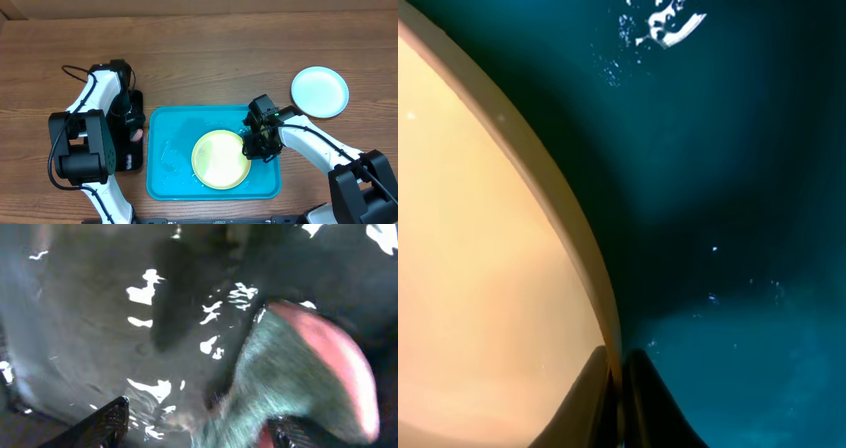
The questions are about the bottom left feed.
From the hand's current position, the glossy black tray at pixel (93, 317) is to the left.
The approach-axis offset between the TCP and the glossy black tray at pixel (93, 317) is 2.8 centimetres.
